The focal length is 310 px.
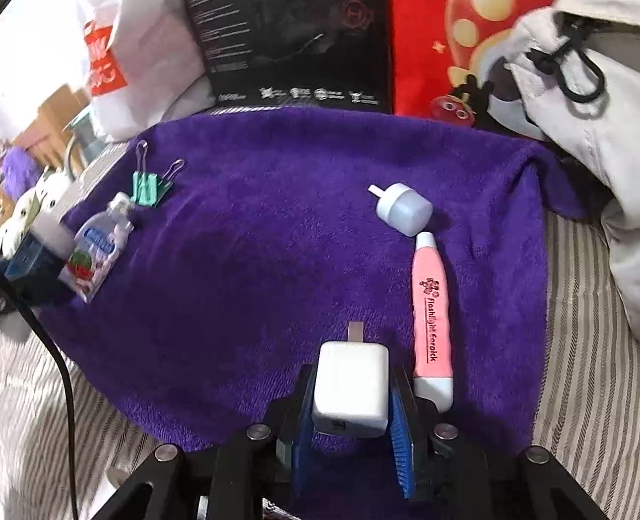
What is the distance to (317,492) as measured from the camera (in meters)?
0.09

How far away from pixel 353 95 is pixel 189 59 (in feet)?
0.65

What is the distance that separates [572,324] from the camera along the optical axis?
117mm

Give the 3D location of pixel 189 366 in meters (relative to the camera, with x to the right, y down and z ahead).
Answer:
(-0.069, 0.053, 0.140)

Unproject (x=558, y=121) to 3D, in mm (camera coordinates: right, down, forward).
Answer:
(106, -69, 98)

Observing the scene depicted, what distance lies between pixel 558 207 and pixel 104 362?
0.30 m

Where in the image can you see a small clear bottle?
(98, 250)

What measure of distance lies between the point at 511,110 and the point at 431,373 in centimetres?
18.3

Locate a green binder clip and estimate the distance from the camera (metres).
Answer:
(149, 189), 0.221 metres

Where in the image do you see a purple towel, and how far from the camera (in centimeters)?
[271, 236], 17.8 centimeters

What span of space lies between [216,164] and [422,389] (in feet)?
0.73

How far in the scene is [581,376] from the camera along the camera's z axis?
101 mm

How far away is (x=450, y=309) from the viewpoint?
13.1cm

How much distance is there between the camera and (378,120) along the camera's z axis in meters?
0.18

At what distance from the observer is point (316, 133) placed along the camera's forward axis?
20.3cm

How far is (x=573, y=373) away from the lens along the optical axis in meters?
0.10

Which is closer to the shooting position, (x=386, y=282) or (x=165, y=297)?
(x=386, y=282)

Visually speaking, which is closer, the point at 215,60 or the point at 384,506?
the point at 384,506

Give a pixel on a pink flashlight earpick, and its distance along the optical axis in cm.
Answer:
(430, 310), 12.1 cm

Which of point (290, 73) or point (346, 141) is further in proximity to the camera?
point (290, 73)

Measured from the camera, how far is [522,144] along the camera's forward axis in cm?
13.9

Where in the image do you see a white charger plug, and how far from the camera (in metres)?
[351, 388], 0.094 metres
